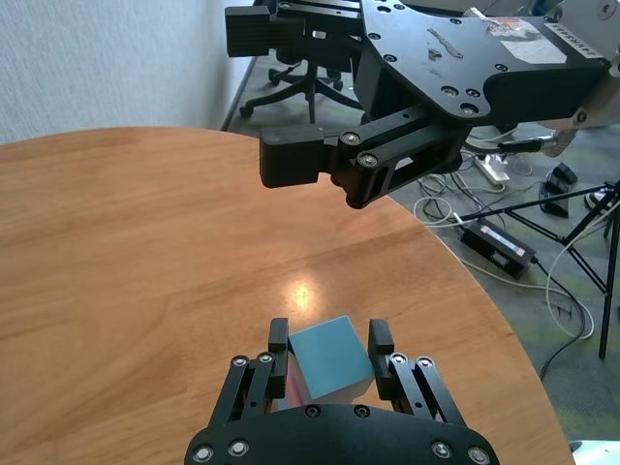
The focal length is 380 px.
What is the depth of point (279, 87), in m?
1.970
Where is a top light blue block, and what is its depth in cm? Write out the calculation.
Location: (327, 349)
Edges: (319, 324), (343, 389)
Size in pixels = sqrt((343 - 319)**2 + (389 - 324)**2) = 69 px
Physical size ~ 2.8 cm
Depth = focal length * physical size / size in pixels = 380 * 2.8 / 69 = 15.4 cm
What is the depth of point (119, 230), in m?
0.318
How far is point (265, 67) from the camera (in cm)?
211.3
